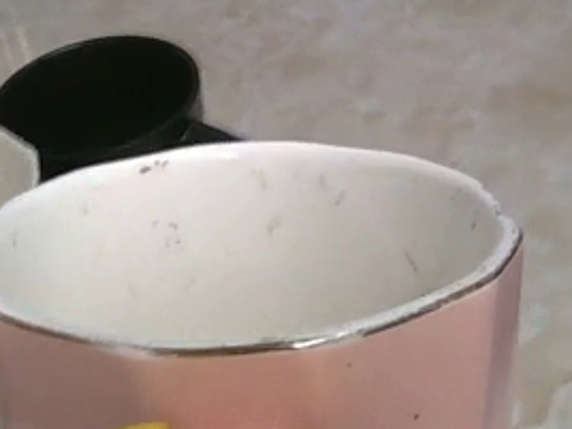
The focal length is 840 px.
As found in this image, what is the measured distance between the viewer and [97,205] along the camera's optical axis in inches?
5.99

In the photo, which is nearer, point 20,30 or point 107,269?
point 107,269

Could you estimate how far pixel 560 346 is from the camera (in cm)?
34.3

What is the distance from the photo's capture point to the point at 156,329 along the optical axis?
0.158 m

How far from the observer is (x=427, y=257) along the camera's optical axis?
0.484ft

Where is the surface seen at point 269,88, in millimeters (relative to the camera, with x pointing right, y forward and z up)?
(-10, 504, 76)

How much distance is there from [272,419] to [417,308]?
21mm

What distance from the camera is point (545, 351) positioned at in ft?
1.126

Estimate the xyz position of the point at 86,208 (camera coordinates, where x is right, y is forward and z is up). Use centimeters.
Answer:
(-3.6, 15.1, 0.1)

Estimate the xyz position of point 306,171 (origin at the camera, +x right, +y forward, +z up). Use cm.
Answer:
(0.4, 16.1, 0.8)

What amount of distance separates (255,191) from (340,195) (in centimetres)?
1.7

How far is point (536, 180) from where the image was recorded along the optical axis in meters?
0.417

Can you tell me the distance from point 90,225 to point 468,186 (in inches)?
2.61

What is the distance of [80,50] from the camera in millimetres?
369

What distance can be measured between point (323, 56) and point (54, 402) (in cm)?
44.3

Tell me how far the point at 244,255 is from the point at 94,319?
0.032 meters

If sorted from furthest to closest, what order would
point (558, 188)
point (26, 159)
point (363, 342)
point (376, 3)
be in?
1. point (376, 3)
2. point (558, 188)
3. point (26, 159)
4. point (363, 342)

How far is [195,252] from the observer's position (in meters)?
0.162

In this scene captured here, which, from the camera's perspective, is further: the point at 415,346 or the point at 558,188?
the point at 558,188

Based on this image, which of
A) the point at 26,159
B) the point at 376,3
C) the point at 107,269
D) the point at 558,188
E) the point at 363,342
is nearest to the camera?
the point at 363,342

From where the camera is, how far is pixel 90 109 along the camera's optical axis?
38.2 centimetres

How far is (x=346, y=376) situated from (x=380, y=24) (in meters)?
0.472
